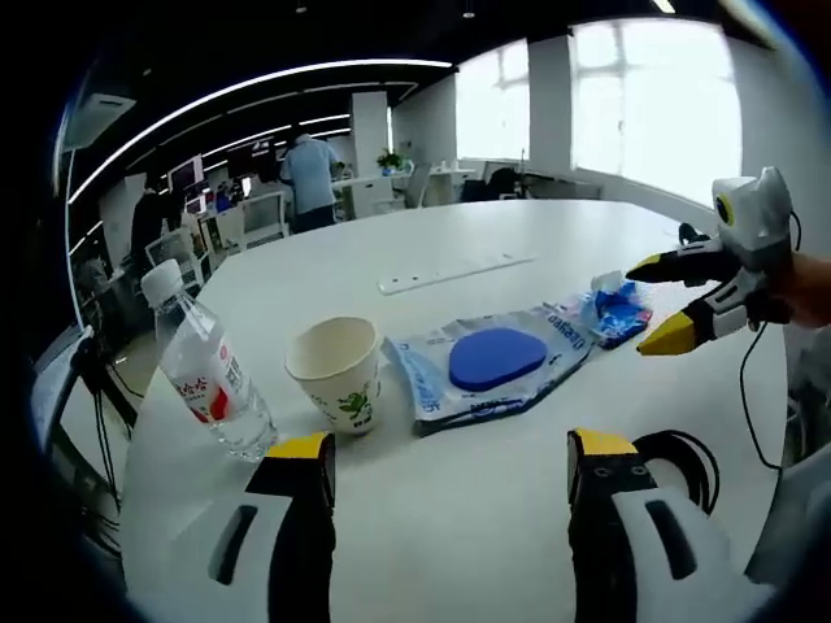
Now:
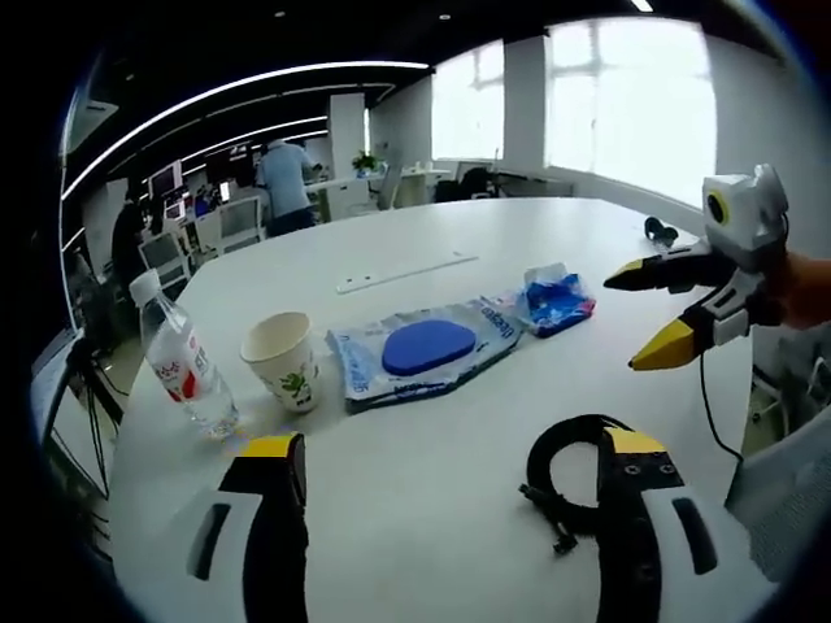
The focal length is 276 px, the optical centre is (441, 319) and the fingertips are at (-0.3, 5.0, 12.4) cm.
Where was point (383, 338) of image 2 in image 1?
[447, 347]
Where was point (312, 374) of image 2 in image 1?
[375, 392]
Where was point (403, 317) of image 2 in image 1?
[465, 324]
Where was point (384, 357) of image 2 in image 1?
[452, 370]
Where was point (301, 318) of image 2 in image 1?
[365, 326]
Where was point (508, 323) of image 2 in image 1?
[578, 334]
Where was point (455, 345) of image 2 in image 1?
[527, 357]
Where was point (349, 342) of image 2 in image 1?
[409, 351]
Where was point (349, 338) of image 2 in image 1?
[409, 346]
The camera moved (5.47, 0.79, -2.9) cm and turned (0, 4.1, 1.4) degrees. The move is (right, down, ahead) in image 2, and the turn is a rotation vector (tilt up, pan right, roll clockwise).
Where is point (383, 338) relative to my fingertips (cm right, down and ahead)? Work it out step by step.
Same point in image 1: (447, 347)
Lens distortion: small
With the camera's turn undone = (447, 347) rotated by (0, -4.1, -1.4) degrees = (428, 347)
Parallax in x = 428 - 383 = 45 px
Pixels from centre = 428 - 441 = -13 px
Depth = (focal length * move right - pixels from centre * move ahead) / parallax = (276 * 5.47 - (-13) * (-2.9)) / 45 = (1509.72 - 37.7) / 45 = 1472.02 / 45 = 32.7 cm
Right of the camera = (x - centre x) * depth / focal length = (383 - 441) * 32.7 / 276 = -6.9 cm
Down from the camera = (y - centre y) * depth / focal length = (338 - 319) * 32.7 / 276 = 2.3 cm
From the fingertips = (right, down, depth) - fingertips = (-6.9, 2.3, 32.7) - (-0.3, 5.0, 12.4) = (-6.6, -2.7, 20.3) cm
Between the fingers? no
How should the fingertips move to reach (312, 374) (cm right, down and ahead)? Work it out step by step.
Same point in image 1: (375, 392)
Lens distortion: too large to triangulate
Depth: about 23.2 cm
Right of the camera: about -12.0 cm
Down from the camera: about 5.1 cm
From the fingertips = (right, down, depth) - fingertips = (-12.0, 5.1, 23.2) - (-0.3, 5.0, 12.4) = (-11.7, 0.1, 10.8) cm
Between the fingers? no
